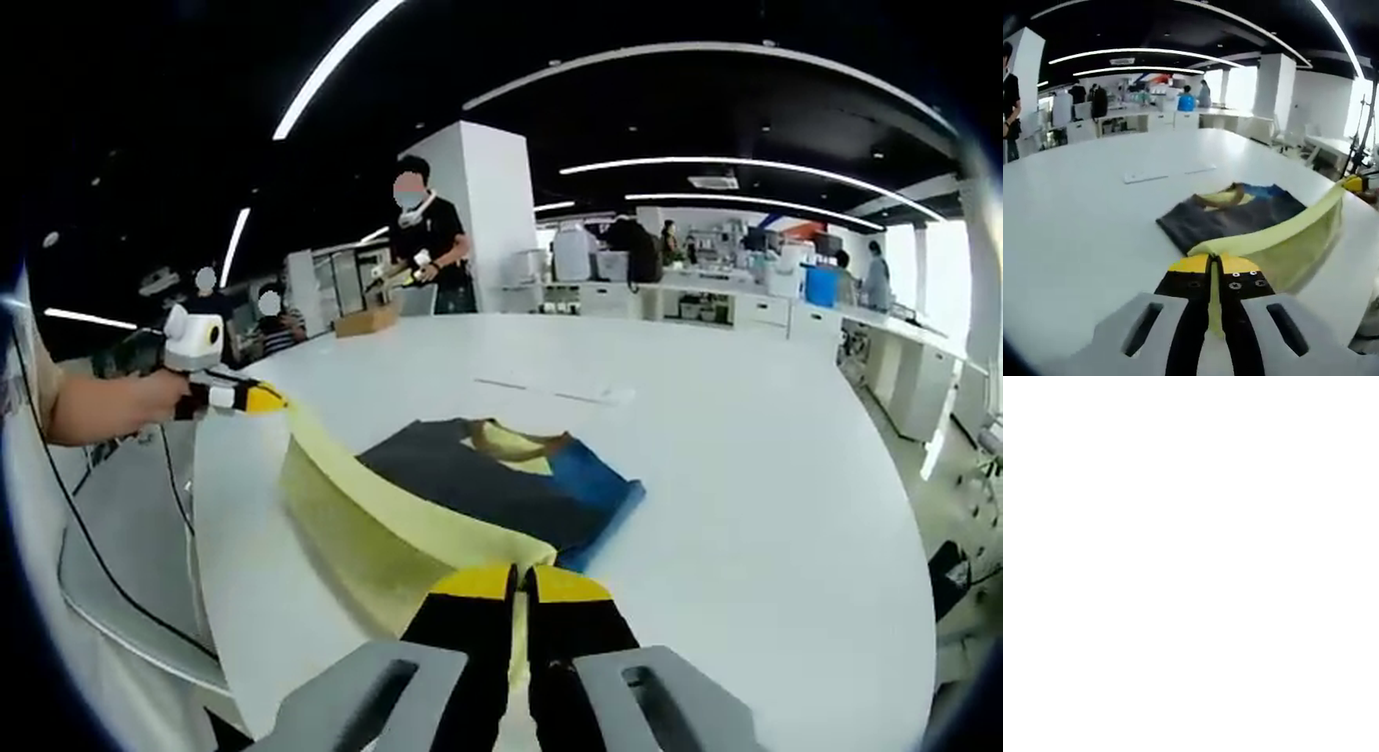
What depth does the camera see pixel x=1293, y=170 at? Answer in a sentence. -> From where the picture was taken, pixel x=1293, y=170 is about 57.6 centimeters away.
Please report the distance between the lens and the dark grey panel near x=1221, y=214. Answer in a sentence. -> Measured from the camera, the dark grey panel near x=1221, y=214 is 32.9 centimeters away.
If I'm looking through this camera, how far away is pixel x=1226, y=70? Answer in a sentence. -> The range from the camera to pixel x=1226, y=70 is 489.2 centimeters.
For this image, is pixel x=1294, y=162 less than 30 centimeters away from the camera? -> no
